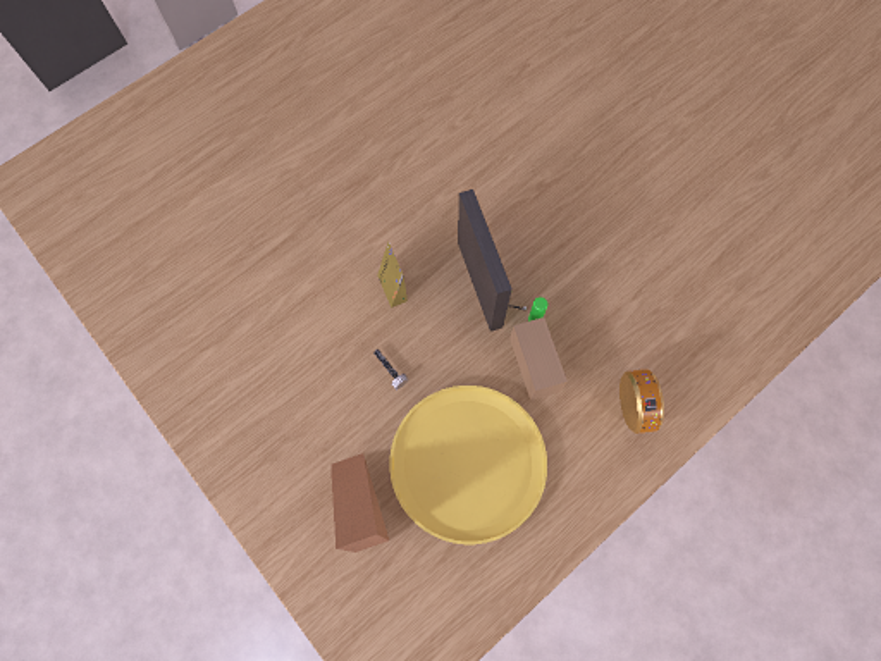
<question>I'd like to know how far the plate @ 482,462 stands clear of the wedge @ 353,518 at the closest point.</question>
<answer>2.6 centimetres</answer>
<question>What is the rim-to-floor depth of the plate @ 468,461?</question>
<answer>1.4 centimetres</answer>
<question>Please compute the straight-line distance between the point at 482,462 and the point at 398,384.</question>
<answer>15.9 centimetres</answer>
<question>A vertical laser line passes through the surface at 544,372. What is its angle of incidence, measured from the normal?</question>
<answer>0°</answer>
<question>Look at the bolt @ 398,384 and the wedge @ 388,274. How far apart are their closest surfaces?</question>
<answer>7.1 centimetres</answer>
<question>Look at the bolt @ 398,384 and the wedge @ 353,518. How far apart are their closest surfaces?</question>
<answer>9.9 centimetres</answer>
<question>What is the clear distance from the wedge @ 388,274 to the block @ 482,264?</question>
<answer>10.2 centimetres</answer>
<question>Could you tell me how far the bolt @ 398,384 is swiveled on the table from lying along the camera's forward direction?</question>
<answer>37°</answer>
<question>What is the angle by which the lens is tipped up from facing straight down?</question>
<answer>19°</answer>
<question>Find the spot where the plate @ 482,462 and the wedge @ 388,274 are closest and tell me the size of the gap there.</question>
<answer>15.0 centimetres</answer>
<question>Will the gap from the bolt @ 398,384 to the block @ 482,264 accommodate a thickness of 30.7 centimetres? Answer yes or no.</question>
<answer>no</answer>
